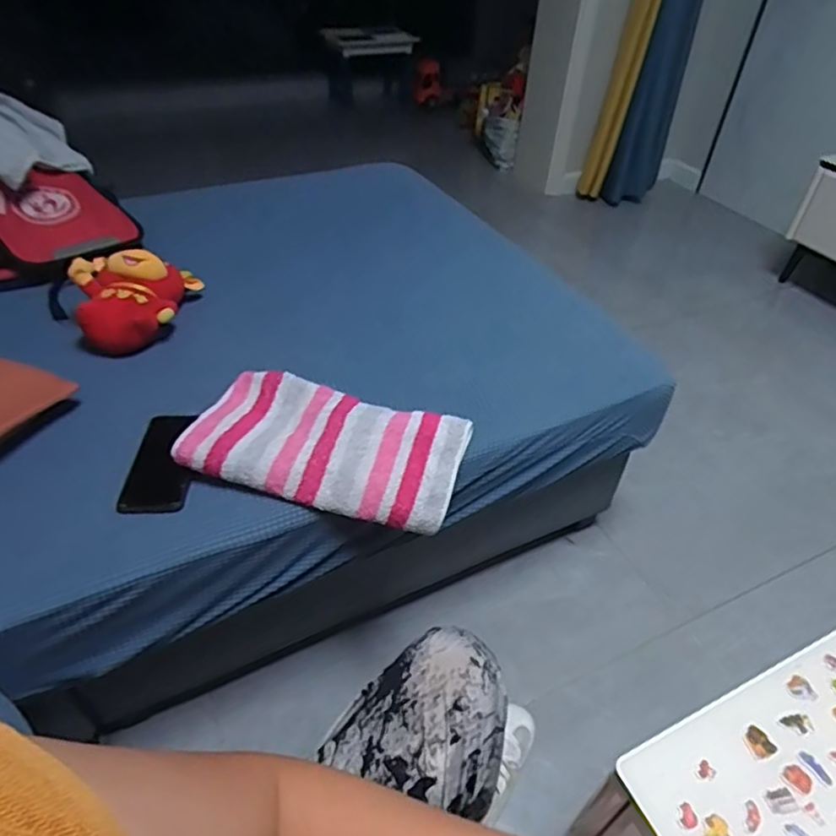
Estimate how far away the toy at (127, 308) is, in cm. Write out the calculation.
Edge pixels: (73, 282), (204, 283)
Physical span ≈ 20.9 cm
Span in pixels = √((204 - 73)² + (283 - 282)²) = 131 px
Focal length ≈ 600 px
Distance from the camera = focal length × physical span / span in pixels = 600 × 20.9 / 131 = 95.7 cm
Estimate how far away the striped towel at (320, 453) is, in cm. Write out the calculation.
Edge pixels: (179, 434), (450, 504)
Physical span ≈ 36.3 cm
Span in pixels = √((450 - 179)² + (504 - 434)²) = 280 px
Distance from the camera = focal length × physical span / span in pixels = 600 × 36.3 / 280 = 77.8 cm
